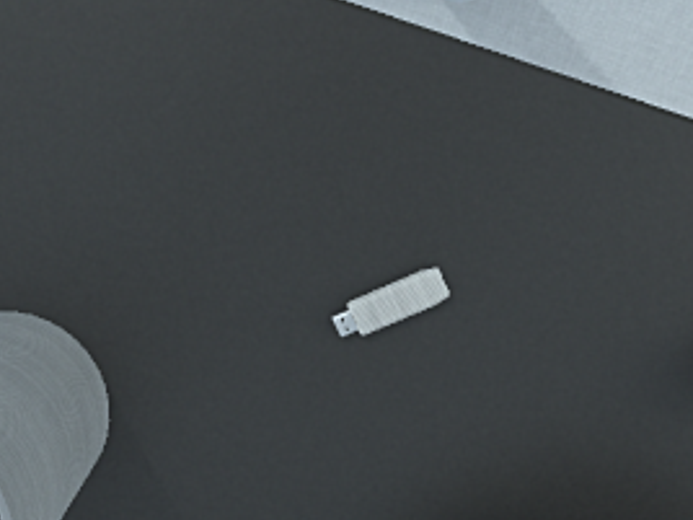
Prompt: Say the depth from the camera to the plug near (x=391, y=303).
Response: In camera coordinates, the plug near (x=391, y=303) has a depth of 0.301 metres.

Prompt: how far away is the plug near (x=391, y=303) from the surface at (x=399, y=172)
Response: The Euclidean distance from the surface at (x=399, y=172) to the plug near (x=391, y=303) measures 0.047 metres.

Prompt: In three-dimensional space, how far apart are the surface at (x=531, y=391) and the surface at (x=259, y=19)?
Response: The vector from the surface at (x=531, y=391) to the surface at (x=259, y=19) has a length of 0.166 metres.

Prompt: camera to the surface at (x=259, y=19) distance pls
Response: In this image, the depth of the surface at (x=259, y=19) is roughly 0.285 metres.

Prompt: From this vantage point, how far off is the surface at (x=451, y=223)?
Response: In camera coordinates, the surface at (x=451, y=223) has a depth of 0.301 metres.

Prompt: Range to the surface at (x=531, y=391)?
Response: From the look of it, the surface at (x=531, y=391) is 0.314 metres from the camera.

